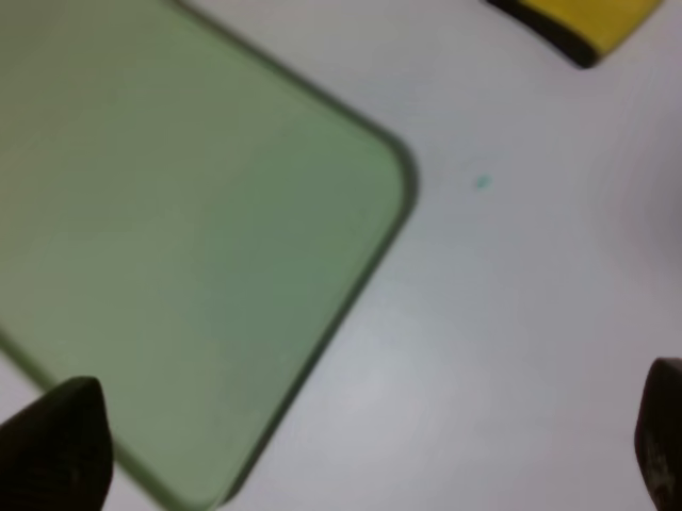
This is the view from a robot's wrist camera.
- How far to the left or right of where the gripper is pointing is the tray near (x=193, y=213)? Tell me briefly.
- Just about 102 mm to the left.
- After going 140 mm forward, am I still short of the tray near (x=193, y=213)?
- yes
